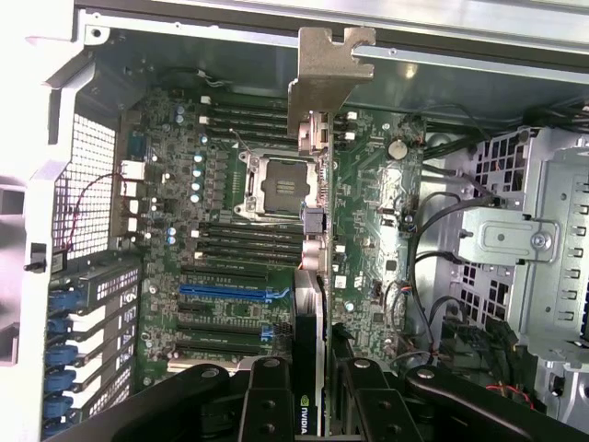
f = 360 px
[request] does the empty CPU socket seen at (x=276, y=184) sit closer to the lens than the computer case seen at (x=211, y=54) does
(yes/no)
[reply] No
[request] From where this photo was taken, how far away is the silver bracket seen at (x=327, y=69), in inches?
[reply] 4.6 inches
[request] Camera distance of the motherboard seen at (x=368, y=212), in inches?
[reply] 15.2 inches
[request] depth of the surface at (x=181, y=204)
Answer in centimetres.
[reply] 37.9 centimetres
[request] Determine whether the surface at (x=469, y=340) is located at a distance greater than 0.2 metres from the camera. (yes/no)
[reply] Yes
